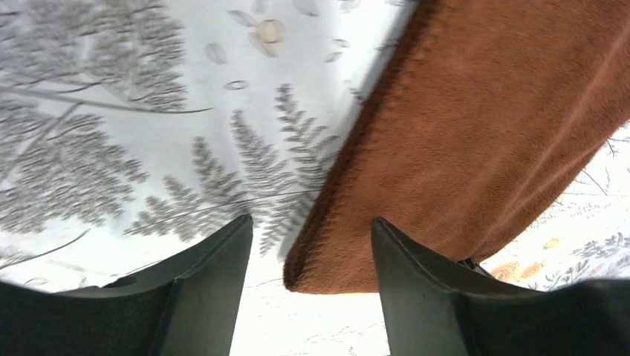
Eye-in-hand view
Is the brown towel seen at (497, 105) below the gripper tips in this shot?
no
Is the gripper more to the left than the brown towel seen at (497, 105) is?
yes
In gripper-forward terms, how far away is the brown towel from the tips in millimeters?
41
